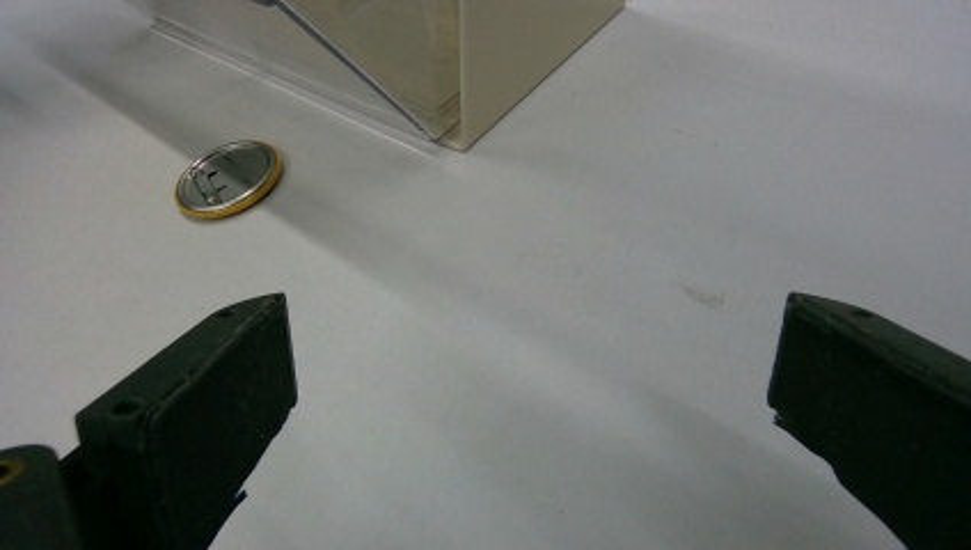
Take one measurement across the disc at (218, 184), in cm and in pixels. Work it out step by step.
True size: about 4.2 cm
Endpoints: (179, 204), (277, 155)
Size in pixels = sqrt((277 - 179)^2 + (204 - 155)^2) = 110 px
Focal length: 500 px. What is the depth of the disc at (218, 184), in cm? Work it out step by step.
Distance = focal length * true size / size in pixels = 500 * 4.2 / 110 = 19.1 cm
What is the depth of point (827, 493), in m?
0.11
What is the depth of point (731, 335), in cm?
13.1
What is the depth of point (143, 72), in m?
0.28
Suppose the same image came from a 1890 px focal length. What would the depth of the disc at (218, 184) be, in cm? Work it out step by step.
Distance = focal length * true size / size in pixels = 1890 * 4.2 / 110 = 72.2 cm
